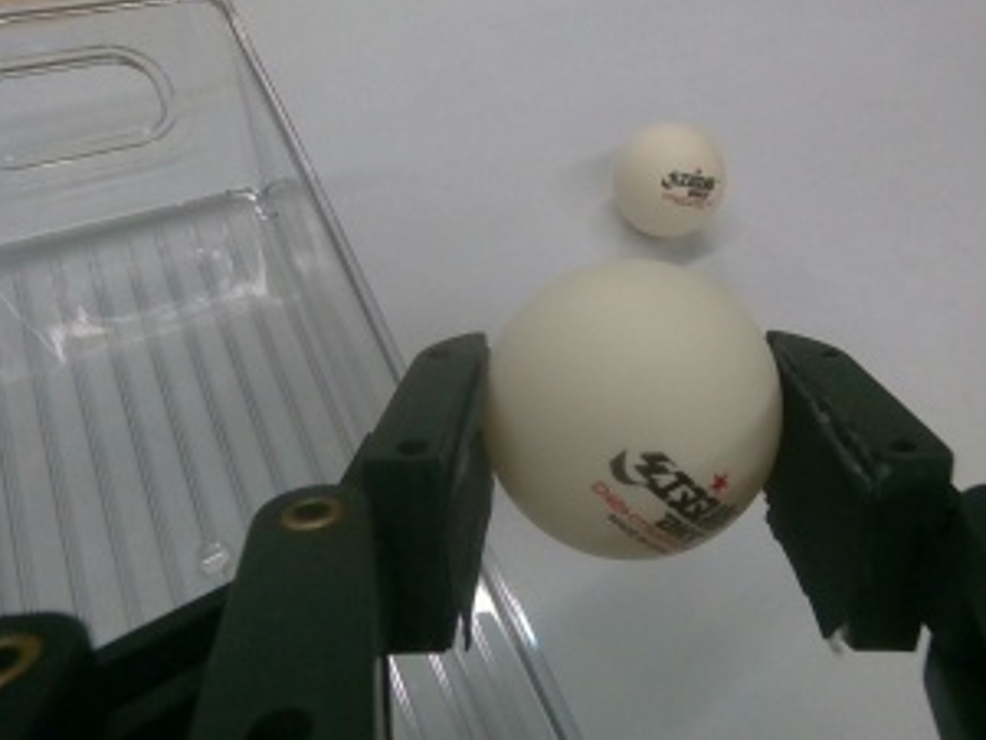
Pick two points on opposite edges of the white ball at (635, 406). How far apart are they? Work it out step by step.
Real size: about 3.2 cm
Endpoints: (528, 514), (736, 306)
Size in pixels = sqrt((736 - 528)^2 + (514 - 306)^2) = 294 px
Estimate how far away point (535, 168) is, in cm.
27.5
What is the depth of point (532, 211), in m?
0.26
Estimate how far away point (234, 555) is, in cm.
18.2
